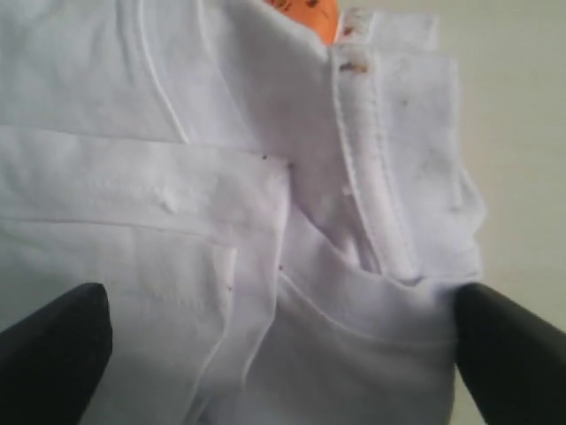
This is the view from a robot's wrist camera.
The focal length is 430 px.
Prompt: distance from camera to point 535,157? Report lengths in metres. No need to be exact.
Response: Approximately 0.11 metres.

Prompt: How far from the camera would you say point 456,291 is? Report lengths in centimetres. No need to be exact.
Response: Approximately 12 centimetres.

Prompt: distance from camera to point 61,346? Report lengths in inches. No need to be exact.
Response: Approximately 4 inches.

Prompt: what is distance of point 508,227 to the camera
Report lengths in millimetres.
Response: Approximately 109 millimetres.

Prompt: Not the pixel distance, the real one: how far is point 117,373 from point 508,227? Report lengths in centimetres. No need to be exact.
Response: Approximately 11 centimetres.

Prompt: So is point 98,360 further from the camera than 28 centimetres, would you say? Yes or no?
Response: No.

